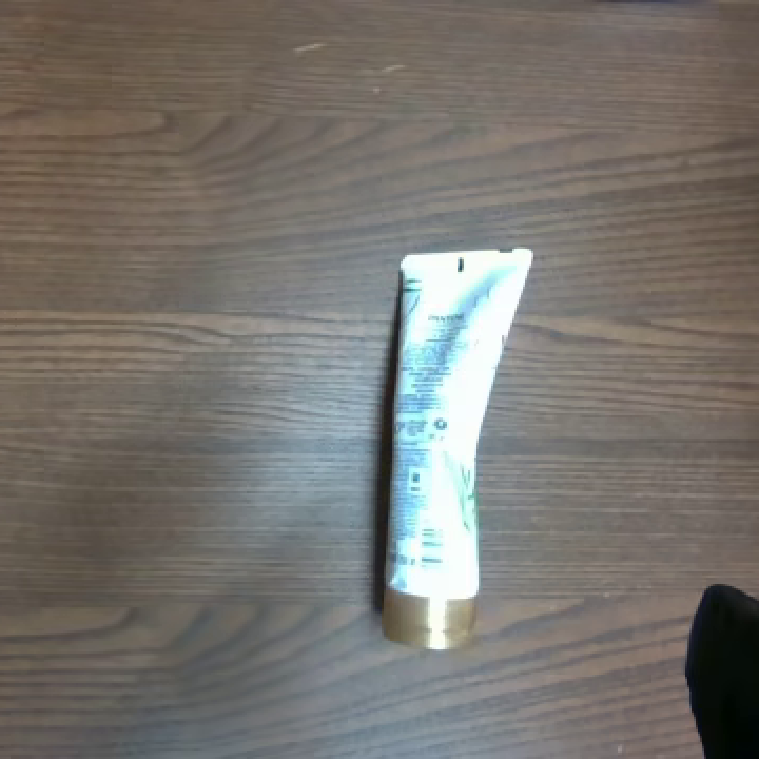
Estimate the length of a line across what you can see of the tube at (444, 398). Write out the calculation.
True size ≈ 21.2 cm
Endpoints: (405, 644), (468, 251)
Size in the image = sqrt((468 - 405)^2 + (644 - 251)^2) = 398 px
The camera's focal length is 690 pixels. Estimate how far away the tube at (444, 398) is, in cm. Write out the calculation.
Distance = focal length * true size / size in the image = 690 * 21.2 / 398 = 36.8 cm
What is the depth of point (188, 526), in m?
0.379
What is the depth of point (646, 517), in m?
0.399
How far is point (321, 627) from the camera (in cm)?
37.7
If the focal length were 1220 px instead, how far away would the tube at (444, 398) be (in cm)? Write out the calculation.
Distance = focal length * true size / size in the image = 1220 * 21.2 / 398 = 65.0 cm
